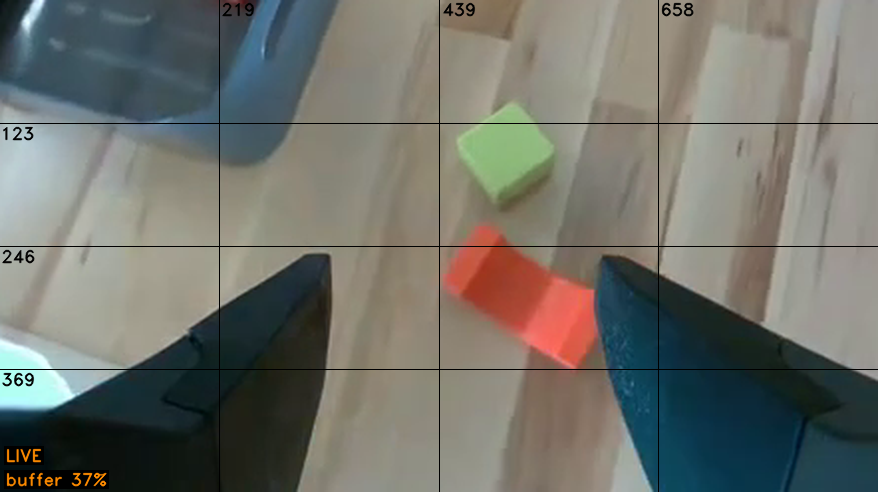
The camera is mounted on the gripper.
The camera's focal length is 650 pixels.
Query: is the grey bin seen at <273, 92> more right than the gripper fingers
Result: no
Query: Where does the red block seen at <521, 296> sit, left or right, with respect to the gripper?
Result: right
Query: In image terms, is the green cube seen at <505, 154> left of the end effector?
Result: no
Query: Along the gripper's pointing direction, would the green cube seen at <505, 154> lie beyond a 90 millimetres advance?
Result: yes
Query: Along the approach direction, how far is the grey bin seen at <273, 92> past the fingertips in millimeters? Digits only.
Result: 173
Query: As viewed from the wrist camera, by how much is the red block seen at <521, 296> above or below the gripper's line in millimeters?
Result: down by 81
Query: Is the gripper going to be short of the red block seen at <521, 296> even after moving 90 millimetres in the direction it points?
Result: yes
